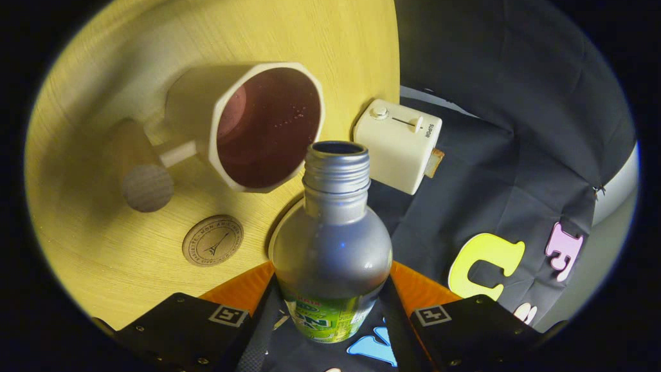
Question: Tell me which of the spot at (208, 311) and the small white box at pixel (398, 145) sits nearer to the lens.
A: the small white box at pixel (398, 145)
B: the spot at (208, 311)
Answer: B

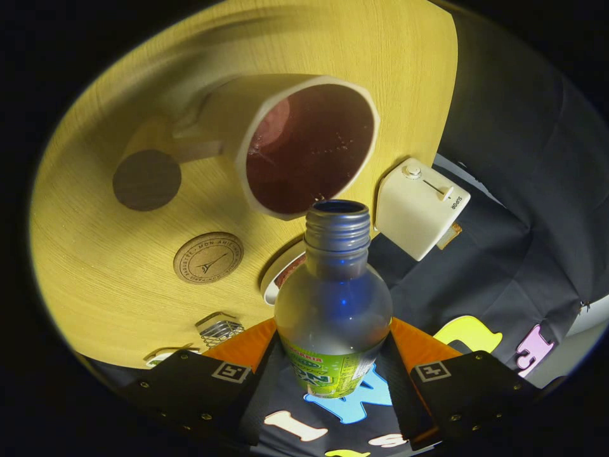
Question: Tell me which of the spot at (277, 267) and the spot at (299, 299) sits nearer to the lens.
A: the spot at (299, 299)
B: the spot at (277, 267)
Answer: A

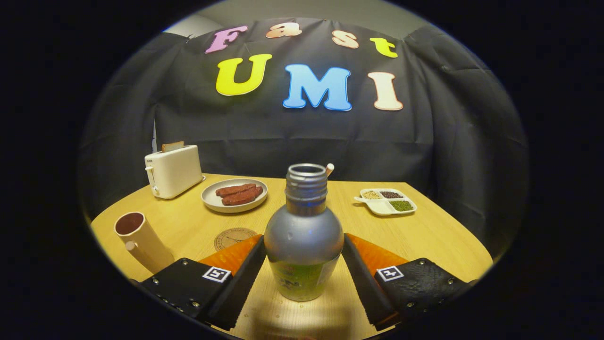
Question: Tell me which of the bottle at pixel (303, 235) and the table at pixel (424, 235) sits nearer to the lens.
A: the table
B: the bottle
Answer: B

